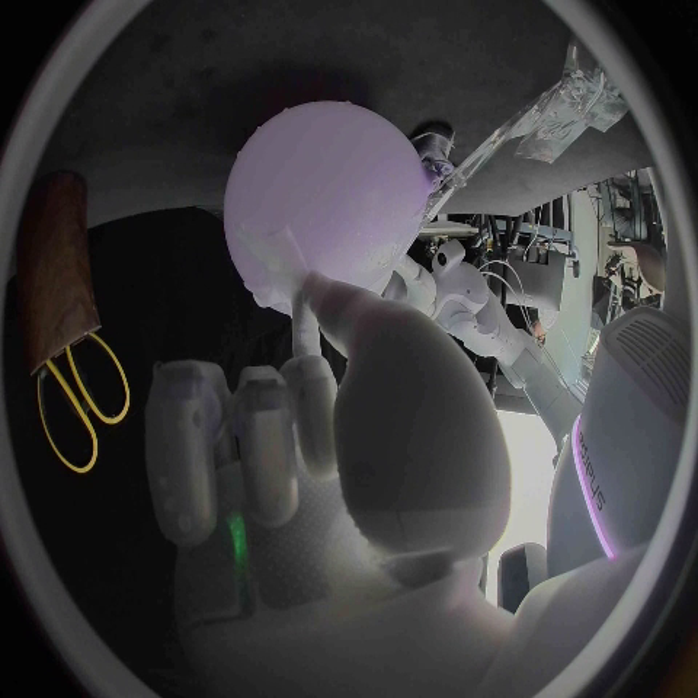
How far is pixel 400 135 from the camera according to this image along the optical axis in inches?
3.91

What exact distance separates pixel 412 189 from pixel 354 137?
4.6 cm

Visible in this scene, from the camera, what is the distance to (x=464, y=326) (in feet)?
1.02

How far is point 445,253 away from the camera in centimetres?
27.6

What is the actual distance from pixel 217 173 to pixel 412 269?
273mm

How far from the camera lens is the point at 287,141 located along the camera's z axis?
9.2cm

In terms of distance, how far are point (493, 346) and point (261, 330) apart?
77.2 centimetres

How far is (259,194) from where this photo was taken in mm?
104

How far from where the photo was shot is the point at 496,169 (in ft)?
0.67

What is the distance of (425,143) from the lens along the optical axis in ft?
0.53

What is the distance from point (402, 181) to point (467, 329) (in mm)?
286

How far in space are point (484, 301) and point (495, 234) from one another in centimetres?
57.4

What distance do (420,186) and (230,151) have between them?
0.616 ft

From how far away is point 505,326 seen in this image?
329mm

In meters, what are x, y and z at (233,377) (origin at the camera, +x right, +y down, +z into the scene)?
(-0.409, 0.086, 0.651)

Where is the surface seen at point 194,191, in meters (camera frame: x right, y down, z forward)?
(-0.202, -0.170, 0.185)

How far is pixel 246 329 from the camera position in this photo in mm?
685

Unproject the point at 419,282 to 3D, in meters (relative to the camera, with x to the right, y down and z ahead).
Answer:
(0.108, -0.075, 0.264)
